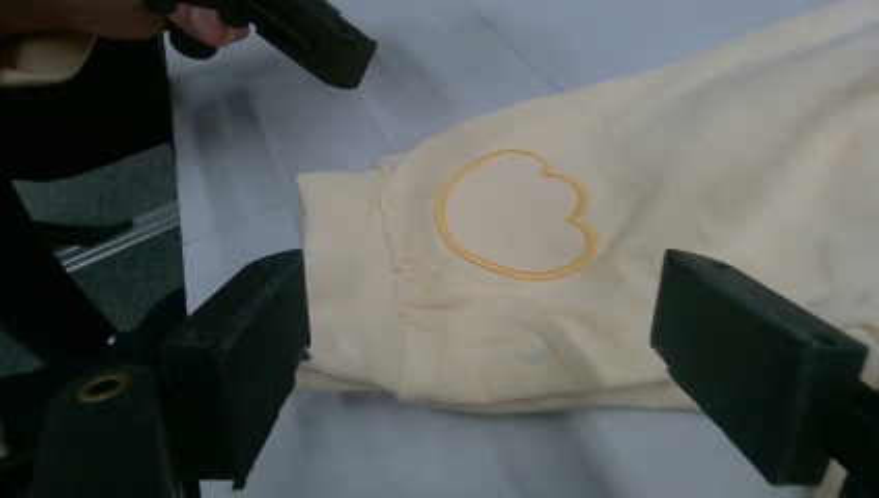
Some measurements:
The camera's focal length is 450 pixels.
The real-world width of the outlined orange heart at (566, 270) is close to 5 centimetres.
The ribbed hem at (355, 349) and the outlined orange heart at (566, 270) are 8 centimetres apart.
